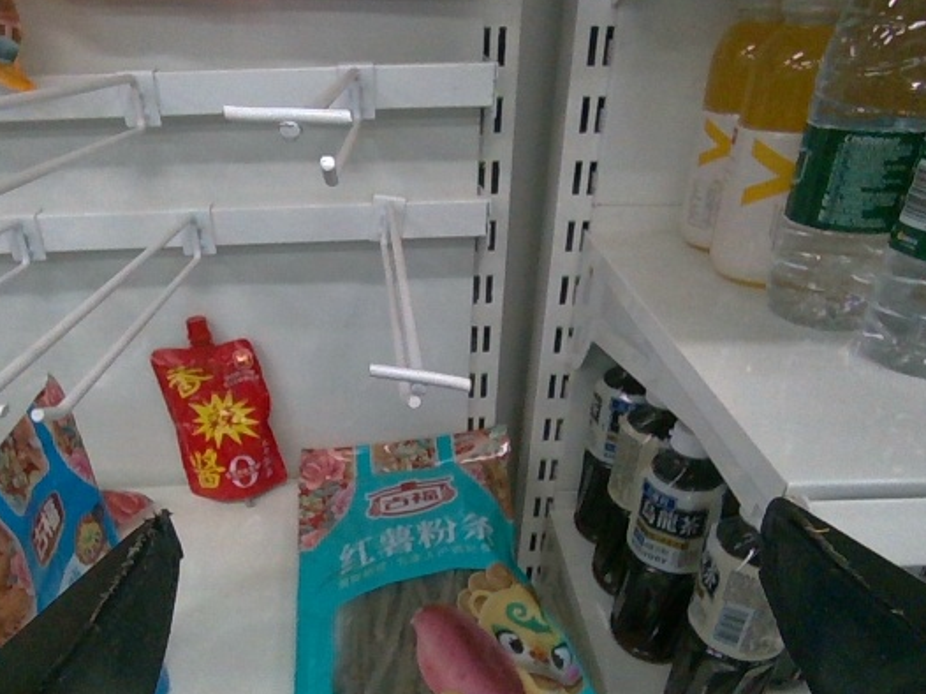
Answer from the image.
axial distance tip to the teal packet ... 24.5 centimeters
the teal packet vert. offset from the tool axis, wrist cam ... 30.9 centimeters down
